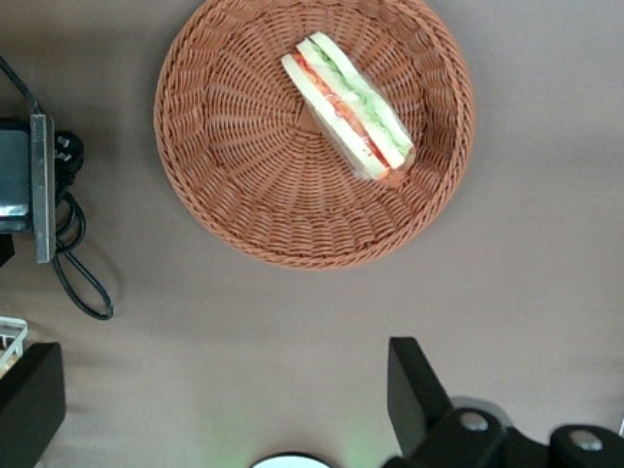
the sandwich relative to gripper: 6.0cm to the right, 4.0cm up, 31.2cm forward
sideways alignment to the round orange-brown basket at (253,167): 3.3cm to the left
end effector approach distance the round orange-brown basket: 40.7cm
